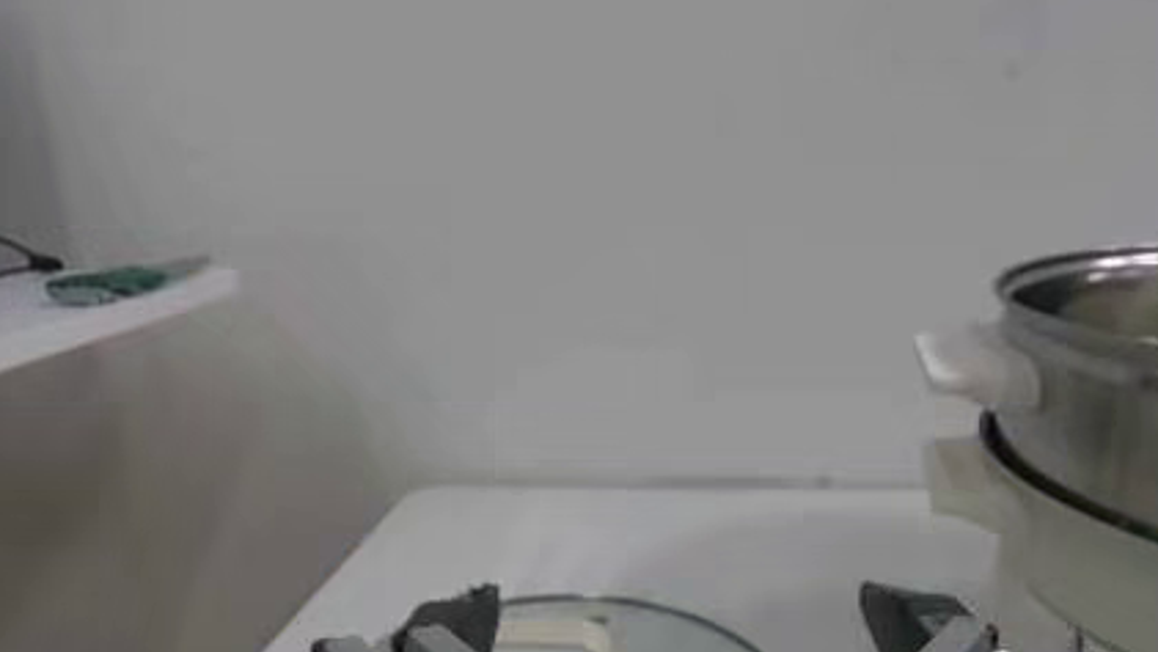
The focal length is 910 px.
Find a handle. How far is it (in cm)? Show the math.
Location: (972, 367)
Edge pixels: (922, 368), (1035, 368)
Size in the image = 1035 - 922 = 113 px
True size ~ 4.6 cm
Distance from the camera = focal length * true size / size in the image = 910 * 4.6 / 113 = 37.0 cm
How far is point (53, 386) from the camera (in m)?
0.825
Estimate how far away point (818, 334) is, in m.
0.724
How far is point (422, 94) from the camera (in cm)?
70.7
